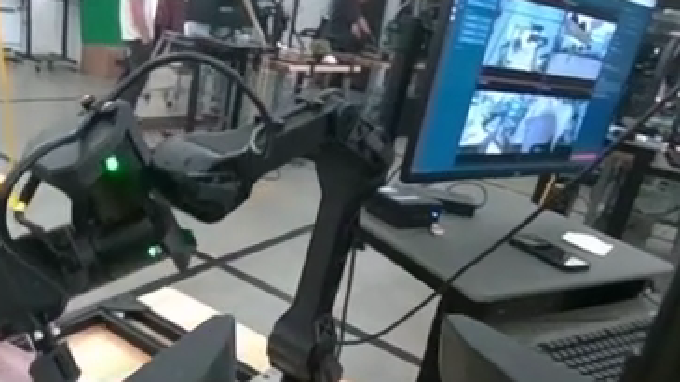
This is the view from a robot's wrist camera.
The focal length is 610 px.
The monitor at 530,60 sits 3.9 feet from the camera.
Going straight from the monitor at 530,60 to pixel 73,142 covers 3.2 feet.
Between the keyboard at 600,351 and pixel 13,0, the one that lies farther from the camera is pixel 13,0.
Between pixel 395,368 and pixel 375,6, the one that lies farther from the camera is pixel 375,6.
